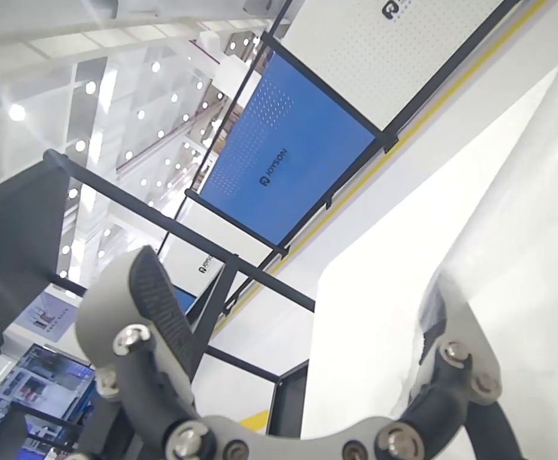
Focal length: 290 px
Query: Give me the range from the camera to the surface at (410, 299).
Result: Looks like 23.4 cm.
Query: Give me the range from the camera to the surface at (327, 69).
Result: Looks like 195.9 cm.
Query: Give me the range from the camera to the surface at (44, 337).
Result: Looks like 262.7 cm.
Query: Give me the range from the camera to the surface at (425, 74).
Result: Looks like 186.2 cm.
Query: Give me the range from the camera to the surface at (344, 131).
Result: Looks like 217.9 cm.
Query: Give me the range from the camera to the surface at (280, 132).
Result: Looks like 227.5 cm.
